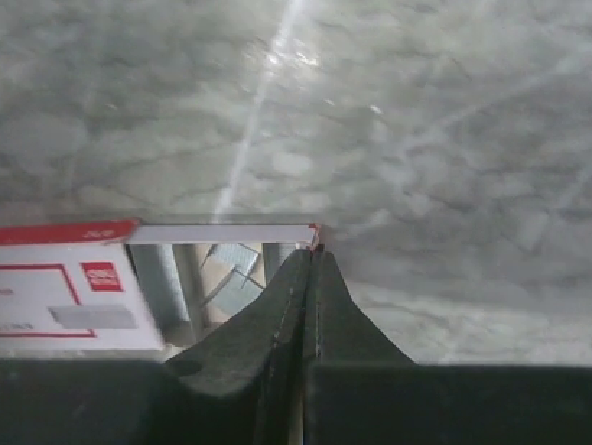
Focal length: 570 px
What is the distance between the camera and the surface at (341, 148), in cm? 13 centimetres
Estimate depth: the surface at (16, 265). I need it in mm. 163 millimetres
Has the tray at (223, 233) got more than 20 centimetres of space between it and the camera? no
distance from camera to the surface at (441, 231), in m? 0.14 metres
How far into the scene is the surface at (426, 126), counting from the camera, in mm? 127 millimetres
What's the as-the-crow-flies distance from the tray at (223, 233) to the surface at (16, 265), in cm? 6 centimetres
